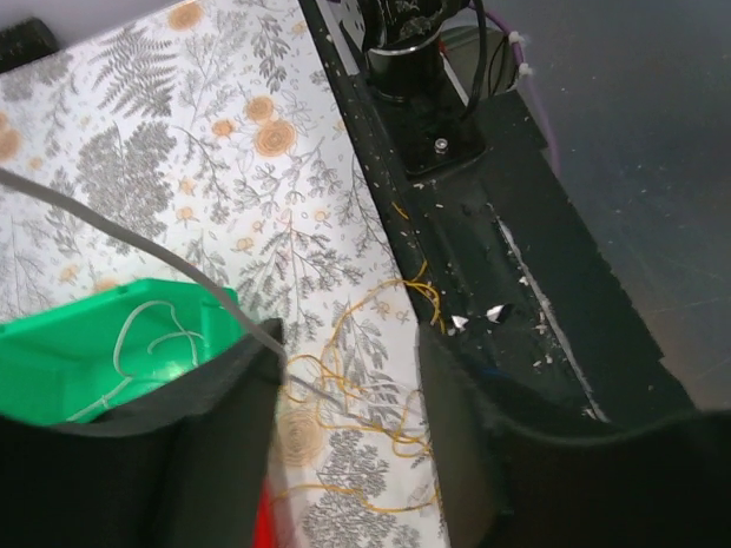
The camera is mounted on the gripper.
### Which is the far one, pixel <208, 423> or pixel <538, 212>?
pixel <538, 212>

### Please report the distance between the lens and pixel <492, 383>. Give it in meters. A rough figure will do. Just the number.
0.09

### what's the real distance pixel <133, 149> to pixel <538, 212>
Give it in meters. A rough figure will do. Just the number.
0.38

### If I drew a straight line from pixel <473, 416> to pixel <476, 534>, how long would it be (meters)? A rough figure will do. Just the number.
0.02

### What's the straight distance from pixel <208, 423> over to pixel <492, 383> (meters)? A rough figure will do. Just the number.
0.05

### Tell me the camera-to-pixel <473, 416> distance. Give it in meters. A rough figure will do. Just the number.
0.08

